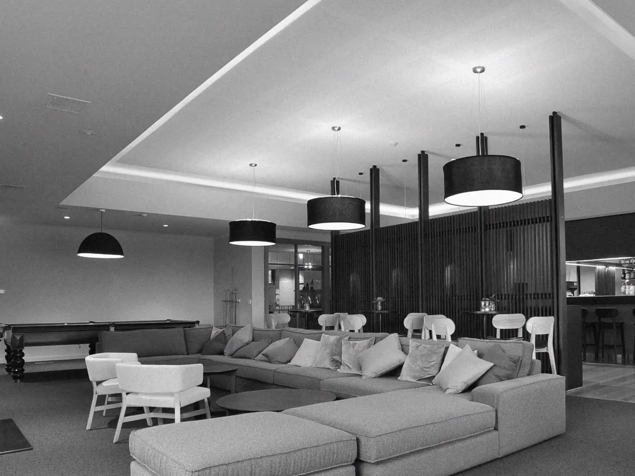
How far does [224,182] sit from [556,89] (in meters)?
6.89

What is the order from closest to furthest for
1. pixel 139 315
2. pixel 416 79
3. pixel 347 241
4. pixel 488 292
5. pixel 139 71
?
pixel 139 71, pixel 416 79, pixel 488 292, pixel 347 241, pixel 139 315

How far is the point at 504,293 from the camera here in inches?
300

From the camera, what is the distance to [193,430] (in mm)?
3245

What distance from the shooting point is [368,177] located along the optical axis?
34.2 feet

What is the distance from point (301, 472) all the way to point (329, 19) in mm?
3433

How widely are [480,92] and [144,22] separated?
3.64 m

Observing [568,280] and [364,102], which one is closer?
[364,102]

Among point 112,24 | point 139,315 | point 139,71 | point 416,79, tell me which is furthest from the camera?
point 139,315

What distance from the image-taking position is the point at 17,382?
906 centimetres

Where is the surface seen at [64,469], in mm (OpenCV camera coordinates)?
(-1744, 1656, 4132)

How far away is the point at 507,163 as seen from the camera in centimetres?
523

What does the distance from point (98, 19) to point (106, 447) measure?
126 inches

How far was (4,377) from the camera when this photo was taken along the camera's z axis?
9818 mm

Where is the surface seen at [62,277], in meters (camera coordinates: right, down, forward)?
(-5.42, 0.93, 13.13)

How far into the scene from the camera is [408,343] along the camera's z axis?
5490 millimetres

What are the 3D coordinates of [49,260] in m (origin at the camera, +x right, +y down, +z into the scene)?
(-5.64, 0.57, 13.07)

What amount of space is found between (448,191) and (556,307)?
2.43 metres

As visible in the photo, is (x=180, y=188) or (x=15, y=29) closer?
(x=15, y=29)

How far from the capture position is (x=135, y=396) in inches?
187

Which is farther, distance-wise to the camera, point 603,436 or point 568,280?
point 568,280

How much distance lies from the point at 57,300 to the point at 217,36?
35.3ft

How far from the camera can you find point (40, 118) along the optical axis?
18.5 feet
